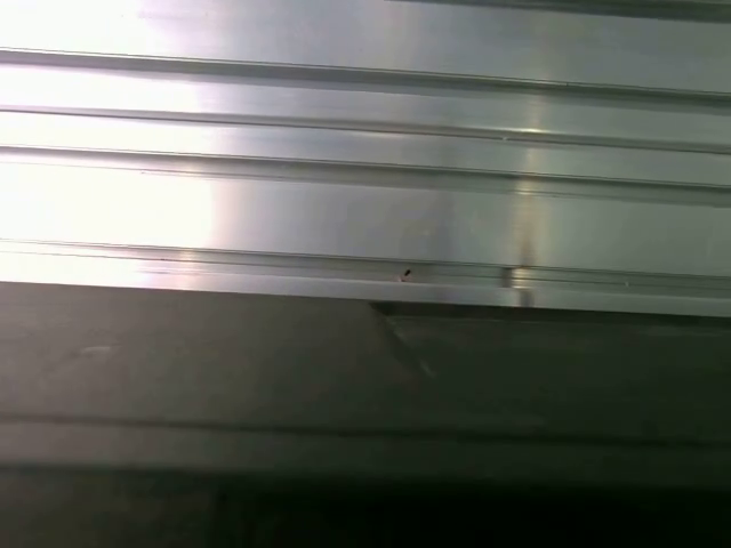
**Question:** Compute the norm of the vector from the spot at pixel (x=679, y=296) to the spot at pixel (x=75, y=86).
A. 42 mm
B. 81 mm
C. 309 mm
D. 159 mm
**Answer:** C. 309 mm

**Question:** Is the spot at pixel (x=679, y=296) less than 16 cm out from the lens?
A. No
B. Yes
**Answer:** A. No

